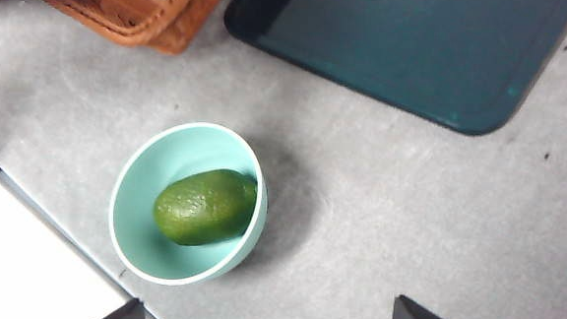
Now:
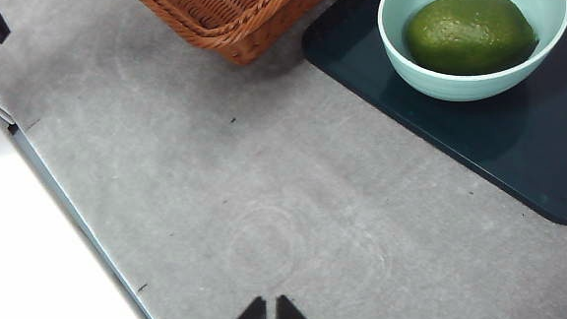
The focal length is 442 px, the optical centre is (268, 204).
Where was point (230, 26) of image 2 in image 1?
[149, 20]
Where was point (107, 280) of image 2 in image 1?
[91, 273]
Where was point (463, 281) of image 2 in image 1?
[395, 205]
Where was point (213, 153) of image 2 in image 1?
hidden
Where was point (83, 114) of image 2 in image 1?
[42, 131]
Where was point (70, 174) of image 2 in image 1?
[41, 188]
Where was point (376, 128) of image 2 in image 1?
[302, 86]
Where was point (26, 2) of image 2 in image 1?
out of view
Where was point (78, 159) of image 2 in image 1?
[45, 172]
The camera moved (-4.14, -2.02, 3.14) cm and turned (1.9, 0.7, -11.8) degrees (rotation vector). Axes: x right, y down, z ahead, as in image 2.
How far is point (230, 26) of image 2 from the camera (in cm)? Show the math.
In image 1: (149, 20)
Lens distortion: small
With the camera's turn undone = (149, 20) rotated by (-1.9, -0.7, 11.8) degrees = (183, 16)
Shift in x = 183 − 230 = -47 px
Pixels from centre = 183 − 268 = -85 px
Depth = (focal length × move right − pixels from centre × move ahead) / shift = (442 × (-4.14) − (-85) × 3.14) / (-47) = (-1829.88 − (-266.9)) / (-47) = -1562.98 / (-47) = 33.3 cm
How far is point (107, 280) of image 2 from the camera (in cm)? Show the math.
In image 1: (91, 273)
Lens distortion: small
With the camera's turn undone = (91, 273) rotated by (-1.9, -0.7, 11.8) degrees = (72, 250)
Shift in x = 72 − 107 = -35 px
Pixels from centre = 72 − 268 = -196 px
Depth = (focal length × move right − pixels from centre × move ahead) / shift = (442 × (-4.14) − (-196) × 3.14) / (-35) = (-1829.88 − (-615.44)) / (-35) = -1214.44 / (-35) = 34.7 cm
